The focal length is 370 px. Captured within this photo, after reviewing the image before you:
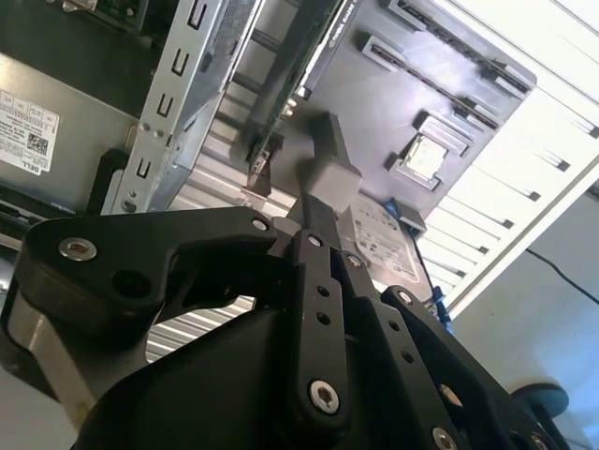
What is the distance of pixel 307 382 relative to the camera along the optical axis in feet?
0.206

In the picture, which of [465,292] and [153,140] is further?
[465,292]

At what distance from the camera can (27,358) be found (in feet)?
0.235

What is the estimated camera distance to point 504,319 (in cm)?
162.0

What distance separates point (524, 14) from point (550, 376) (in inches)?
82.34

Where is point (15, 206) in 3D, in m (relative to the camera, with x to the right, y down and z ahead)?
(-0.166, -0.010, 0.215)

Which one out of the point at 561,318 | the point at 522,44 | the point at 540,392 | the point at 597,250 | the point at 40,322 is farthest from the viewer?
the point at 540,392

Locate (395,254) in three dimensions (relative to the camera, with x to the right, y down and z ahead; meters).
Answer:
(0.082, 0.026, 0.313)

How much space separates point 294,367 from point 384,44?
0.298 m

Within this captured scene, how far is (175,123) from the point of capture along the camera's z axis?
0.184m

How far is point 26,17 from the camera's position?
23.0 centimetres

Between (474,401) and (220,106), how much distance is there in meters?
0.324

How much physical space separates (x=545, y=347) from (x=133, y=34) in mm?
2059

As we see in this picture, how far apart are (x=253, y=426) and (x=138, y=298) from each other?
0.031m

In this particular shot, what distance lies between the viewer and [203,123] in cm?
34.7

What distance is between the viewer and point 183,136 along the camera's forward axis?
1.057 feet

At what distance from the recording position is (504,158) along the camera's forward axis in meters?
0.373

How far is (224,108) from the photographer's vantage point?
349 mm

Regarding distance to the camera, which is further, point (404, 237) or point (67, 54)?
point (404, 237)

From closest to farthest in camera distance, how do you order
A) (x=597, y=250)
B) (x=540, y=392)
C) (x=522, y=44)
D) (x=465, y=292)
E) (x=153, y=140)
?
(x=153, y=140)
(x=522, y=44)
(x=465, y=292)
(x=597, y=250)
(x=540, y=392)

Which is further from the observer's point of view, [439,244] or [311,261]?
[439,244]

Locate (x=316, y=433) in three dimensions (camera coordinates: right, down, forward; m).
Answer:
(0.003, 0.032, 0.057)

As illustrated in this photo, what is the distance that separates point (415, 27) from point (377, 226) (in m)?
0.170
